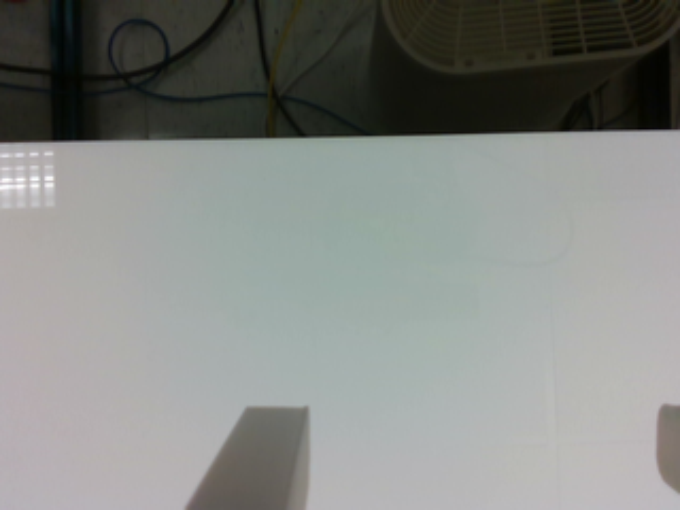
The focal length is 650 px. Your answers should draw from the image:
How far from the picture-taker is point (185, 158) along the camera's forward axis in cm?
33.1

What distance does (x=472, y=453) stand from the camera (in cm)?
32.5

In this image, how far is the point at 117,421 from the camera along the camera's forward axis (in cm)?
32.6

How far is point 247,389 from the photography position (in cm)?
32.5

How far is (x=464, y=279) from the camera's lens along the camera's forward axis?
32.6cm

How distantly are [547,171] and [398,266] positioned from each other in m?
0.089

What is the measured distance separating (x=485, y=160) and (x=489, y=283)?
0.204 feet

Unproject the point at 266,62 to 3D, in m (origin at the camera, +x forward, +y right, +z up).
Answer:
(0.793, -0.091, 0.232)

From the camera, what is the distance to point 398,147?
33.0cm

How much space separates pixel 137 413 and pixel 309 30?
0.590 meters

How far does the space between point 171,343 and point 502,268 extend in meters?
0.169

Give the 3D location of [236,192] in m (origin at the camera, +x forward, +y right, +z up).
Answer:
(0.329, -0.053, 0.031)

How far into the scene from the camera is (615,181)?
0.328m

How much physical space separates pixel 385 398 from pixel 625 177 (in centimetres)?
16.3

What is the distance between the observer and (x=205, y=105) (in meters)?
0.799

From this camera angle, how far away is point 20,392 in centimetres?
32.9

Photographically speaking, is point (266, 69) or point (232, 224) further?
point (266, 69)

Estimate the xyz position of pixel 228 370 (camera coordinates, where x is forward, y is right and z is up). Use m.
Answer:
(0.324, -0.056, -0.058)

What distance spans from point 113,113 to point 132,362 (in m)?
0.553

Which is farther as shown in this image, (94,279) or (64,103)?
(64,103)
